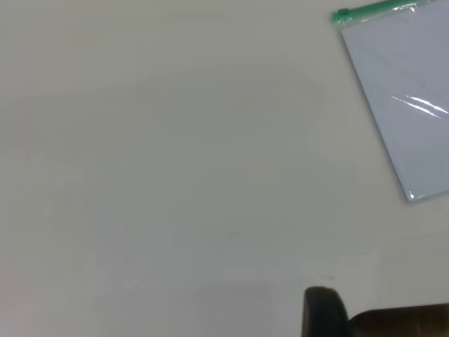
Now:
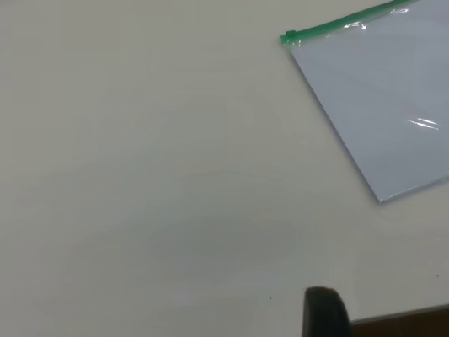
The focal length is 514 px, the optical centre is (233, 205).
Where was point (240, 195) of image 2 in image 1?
[279, 183]
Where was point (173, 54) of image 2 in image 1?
[221, 27]
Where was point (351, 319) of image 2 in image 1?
[370, 310]
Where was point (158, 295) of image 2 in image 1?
[200, 274]
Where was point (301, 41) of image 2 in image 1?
[352, 20]
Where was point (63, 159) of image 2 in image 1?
[114, 135]
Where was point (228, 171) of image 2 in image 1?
[269, 158]
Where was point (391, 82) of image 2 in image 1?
[437, 75]
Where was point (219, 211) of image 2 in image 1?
[258, 198]
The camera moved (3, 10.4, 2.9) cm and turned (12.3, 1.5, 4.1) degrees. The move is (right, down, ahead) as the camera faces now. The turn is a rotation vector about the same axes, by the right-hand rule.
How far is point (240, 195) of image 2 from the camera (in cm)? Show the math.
In image 1: (279, 183)
Lens distortion: small
With the camera's turn undone = (279, 183) rotated by (-12.3, -1.5, -4.1) degrees = (268, 291)
Parallax in y = 291 − 195 = 96 px
Pixels from centre = 291 − 205 = 86 px
Depth = (focal length × move down − pixels from centre × move ahead) / parallax = (514 × 10.4 − 86 × 2.9) / 96 = (5345.6 − 249.4) / 96 = 5096.2 / 96 = 53.1 cm
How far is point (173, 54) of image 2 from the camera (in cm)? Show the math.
In image 1: (221, 27)
Lens distortion: small
With the camera's turn undone = (221, 27) rotated by (-12.3, -1.5, -4.1) degrees = (200, 145)
Parallax in y = 145 − 54 = 91 px
Pixels from centre = 145 − 205 = -60 px
Depth = (focal length × move down − pixels from centre × move ahead) / parallax = (514 × 10.4 − (-60) × 2.9) / 91 = (5345.6 − (-174)) / 91 = 5519.6 / 91 = 60.7 cm
